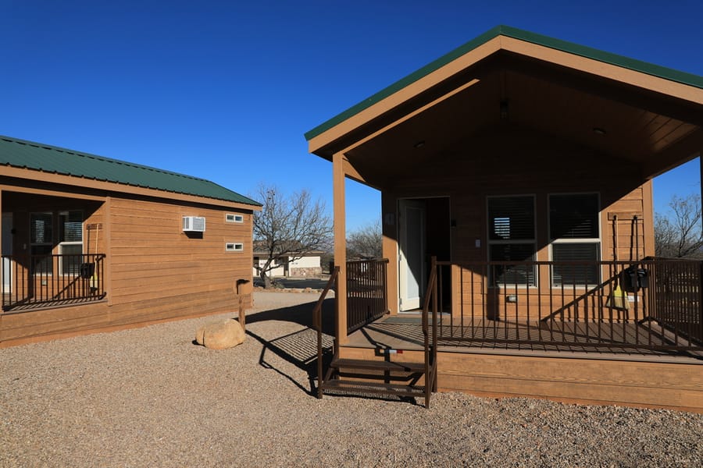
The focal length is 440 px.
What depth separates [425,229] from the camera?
7.88 m

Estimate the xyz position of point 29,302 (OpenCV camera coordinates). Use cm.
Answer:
(-574, 122, 786)

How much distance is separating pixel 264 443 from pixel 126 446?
3.56ft

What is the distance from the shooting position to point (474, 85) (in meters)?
4.84

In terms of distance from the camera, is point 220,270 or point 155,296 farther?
point 220,270

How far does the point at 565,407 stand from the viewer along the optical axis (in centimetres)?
418

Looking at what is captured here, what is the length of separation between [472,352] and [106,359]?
5003 millimetres

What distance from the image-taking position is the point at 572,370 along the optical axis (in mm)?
4289

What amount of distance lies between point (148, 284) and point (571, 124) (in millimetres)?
8477

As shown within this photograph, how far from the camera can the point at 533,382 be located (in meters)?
4.39

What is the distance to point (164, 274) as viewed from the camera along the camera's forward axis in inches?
389

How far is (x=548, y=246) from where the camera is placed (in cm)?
628

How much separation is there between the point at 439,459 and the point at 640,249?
4.67m

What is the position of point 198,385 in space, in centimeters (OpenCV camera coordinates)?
(-179, 177, 515)

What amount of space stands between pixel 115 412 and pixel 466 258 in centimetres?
490

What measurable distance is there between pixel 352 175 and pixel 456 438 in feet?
10.2

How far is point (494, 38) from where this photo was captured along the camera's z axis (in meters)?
4.38

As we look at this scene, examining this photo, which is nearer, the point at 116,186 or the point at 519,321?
the point at 519,321

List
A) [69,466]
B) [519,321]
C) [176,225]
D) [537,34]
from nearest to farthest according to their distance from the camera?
[69,466] → [537,34] → [519,321] → [176,225]

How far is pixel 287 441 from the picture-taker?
3.59 m

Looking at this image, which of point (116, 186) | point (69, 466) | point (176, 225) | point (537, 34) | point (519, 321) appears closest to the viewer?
point (69, 466)

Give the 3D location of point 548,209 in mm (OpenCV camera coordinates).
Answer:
(2825, -352, 6328)

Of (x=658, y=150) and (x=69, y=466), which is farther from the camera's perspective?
(x=658, y=150)
